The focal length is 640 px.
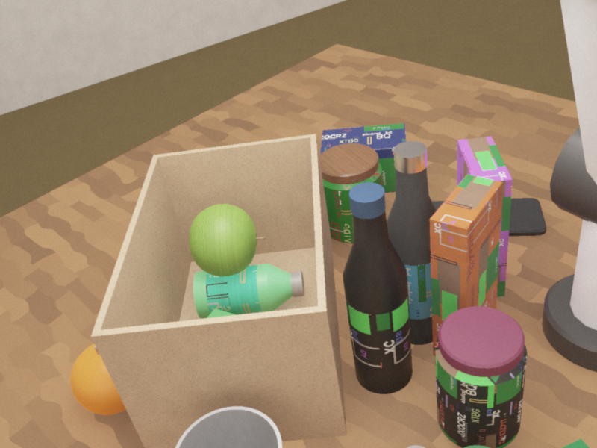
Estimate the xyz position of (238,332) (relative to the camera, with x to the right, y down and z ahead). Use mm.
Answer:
(-51, 91, 537)

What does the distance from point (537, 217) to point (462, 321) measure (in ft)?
1.099

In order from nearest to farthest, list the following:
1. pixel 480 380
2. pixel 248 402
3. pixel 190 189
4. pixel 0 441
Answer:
1. pixel 480 380
2. pixel 248 402
3. pixel 0 441
4. pixel 190 189

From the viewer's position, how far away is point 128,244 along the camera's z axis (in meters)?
0.637

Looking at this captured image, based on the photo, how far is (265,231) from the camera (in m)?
0.842

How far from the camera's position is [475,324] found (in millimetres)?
554

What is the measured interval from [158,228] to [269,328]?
0.864 ft

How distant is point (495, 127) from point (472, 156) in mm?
393

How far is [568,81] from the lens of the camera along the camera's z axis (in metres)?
2.513

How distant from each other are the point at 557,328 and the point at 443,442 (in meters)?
0.168

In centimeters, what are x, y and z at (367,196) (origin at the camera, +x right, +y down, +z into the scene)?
(5.8, -2.4, 53.8)

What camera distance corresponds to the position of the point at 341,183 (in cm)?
80.0

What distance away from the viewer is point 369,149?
0.832 metres

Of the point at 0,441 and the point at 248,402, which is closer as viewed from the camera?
the point at 248,402

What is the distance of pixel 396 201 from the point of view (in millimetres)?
618

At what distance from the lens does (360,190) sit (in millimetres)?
546

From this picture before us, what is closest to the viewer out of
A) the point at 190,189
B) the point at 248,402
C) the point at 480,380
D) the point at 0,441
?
the point at 480,380

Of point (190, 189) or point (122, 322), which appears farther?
point (190, 189)

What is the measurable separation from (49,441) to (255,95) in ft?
2.610

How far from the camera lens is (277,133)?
3.731 ft

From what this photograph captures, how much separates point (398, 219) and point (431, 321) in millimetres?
134

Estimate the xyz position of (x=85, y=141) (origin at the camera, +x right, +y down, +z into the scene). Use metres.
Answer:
(-0.902, -0.349, 2.704)

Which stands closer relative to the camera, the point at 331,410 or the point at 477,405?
the point at 477,405
